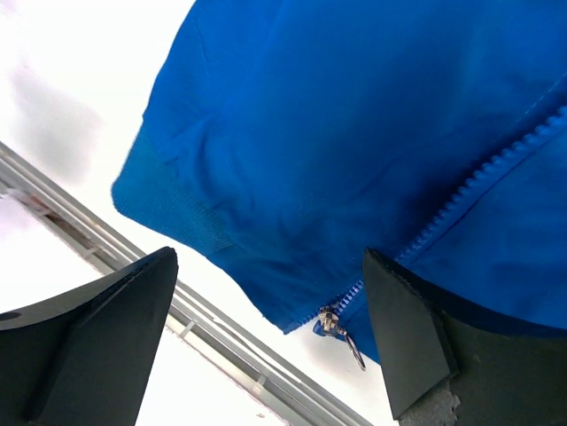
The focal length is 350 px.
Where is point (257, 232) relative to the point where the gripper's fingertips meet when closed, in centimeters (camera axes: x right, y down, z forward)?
(-0.5, -1.0, 0.1)

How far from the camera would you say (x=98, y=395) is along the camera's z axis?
88 mm

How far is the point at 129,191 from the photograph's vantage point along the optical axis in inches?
6.94

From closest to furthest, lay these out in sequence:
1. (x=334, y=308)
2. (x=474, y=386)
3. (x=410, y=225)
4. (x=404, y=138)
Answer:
1. (x=474, y=386)
2. (x=404, y=138)
3. (x=410, y=225)
4. (x=334, y=308)

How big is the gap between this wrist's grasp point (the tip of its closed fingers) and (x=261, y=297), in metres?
0.060

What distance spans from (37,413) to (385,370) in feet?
0.323

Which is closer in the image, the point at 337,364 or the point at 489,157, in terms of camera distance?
the point at 489,157

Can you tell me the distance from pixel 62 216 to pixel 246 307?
0.155 m

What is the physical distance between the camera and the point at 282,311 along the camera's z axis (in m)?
0.200

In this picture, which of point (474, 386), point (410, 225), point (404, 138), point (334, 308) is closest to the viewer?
point (474, 386)

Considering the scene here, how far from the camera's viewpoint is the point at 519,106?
0.109 metres

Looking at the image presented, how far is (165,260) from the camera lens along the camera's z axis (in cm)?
13.5

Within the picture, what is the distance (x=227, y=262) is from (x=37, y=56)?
165 mm

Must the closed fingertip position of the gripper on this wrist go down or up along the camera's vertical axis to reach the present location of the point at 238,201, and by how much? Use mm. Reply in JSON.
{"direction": "up", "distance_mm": 24}

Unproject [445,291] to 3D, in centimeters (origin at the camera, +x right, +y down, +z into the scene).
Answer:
(4.6, 2.1, 9.9)

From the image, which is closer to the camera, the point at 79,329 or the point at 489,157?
the point at 79,329

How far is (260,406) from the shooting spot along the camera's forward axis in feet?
0.774

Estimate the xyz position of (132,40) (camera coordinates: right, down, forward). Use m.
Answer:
(-0.077, -0.090, 0.174)

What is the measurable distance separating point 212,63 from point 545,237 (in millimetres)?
144

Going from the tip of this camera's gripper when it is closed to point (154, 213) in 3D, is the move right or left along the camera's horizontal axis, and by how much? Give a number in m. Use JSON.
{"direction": "left", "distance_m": 0.059}

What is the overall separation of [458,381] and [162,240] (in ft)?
0.619

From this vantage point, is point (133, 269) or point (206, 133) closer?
point (133, 269)

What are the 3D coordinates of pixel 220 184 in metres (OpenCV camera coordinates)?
(-0.027, -0.015, 0.149)

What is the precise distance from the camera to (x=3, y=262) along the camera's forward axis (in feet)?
0.981

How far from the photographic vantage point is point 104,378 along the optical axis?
9.0cm

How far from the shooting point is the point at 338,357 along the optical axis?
0.202 meters
